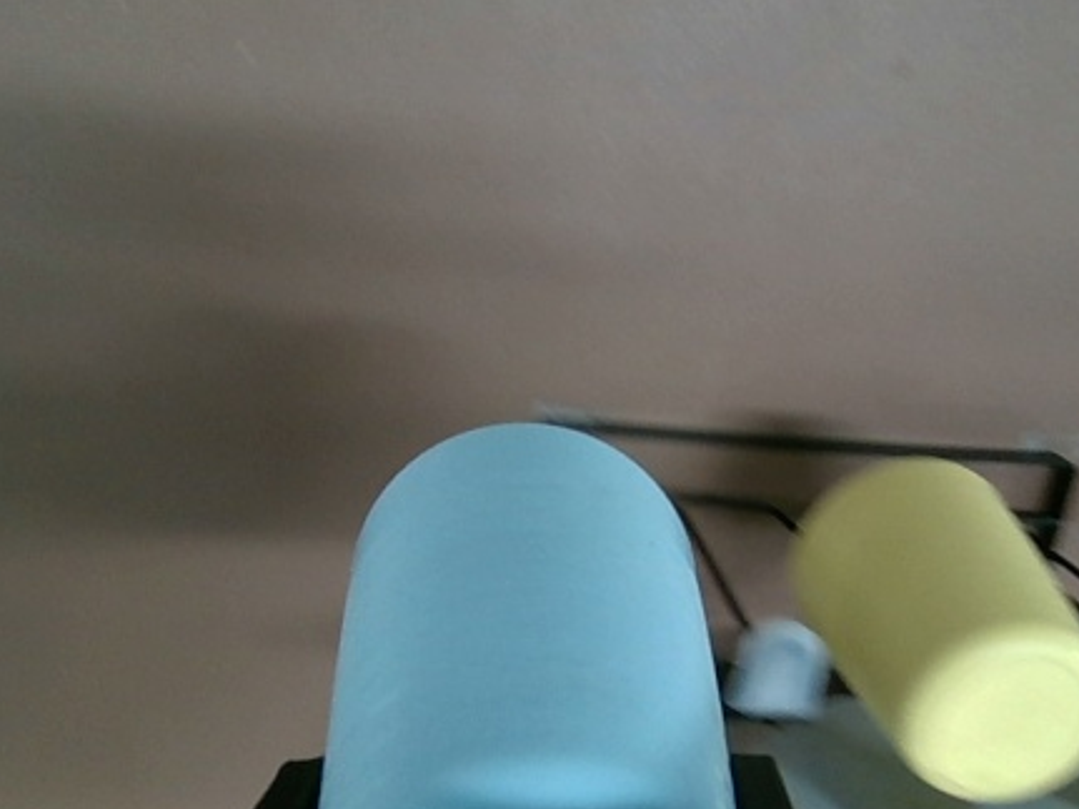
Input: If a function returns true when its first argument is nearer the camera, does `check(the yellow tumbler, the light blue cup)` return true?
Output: no
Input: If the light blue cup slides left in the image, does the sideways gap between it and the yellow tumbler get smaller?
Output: no
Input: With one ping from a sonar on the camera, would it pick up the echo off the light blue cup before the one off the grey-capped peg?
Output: yes
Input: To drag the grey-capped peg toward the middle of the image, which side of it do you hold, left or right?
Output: left
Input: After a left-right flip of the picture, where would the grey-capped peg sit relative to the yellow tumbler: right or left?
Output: right
